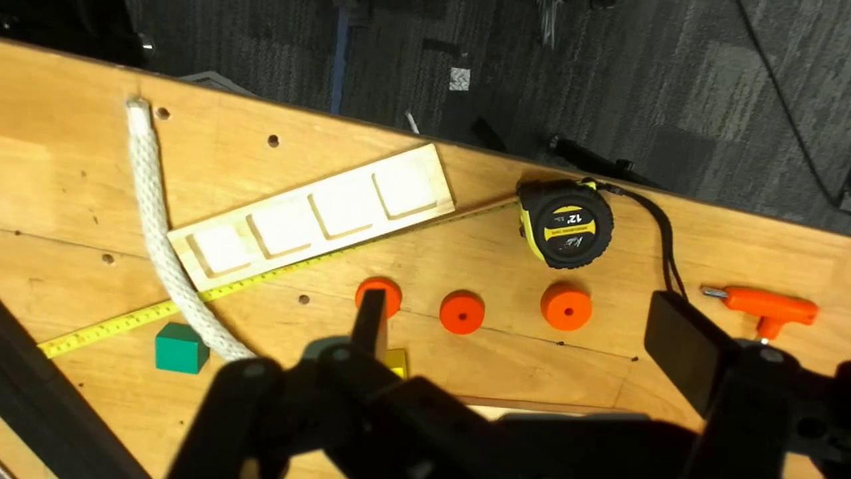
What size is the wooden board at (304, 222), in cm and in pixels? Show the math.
Physical size ≈ 21.3 cm
Opposite edges: (184, 262), (444, 177)
Size in pixels = √((444 − 184)² + (262 − 177)²) = 274 px
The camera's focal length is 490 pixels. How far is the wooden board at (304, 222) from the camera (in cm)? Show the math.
Distance = focal length × physical size / size in pixels = 490 × 21.3 / 274 = 38.1 cm
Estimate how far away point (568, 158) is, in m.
1.089
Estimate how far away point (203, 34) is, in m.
1.171
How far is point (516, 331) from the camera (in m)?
0.411
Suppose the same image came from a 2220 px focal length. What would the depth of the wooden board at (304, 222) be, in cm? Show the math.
Distance = focal length × physical size / size in pixels = 2220 × 21.3 / 274 = 172.6 cm
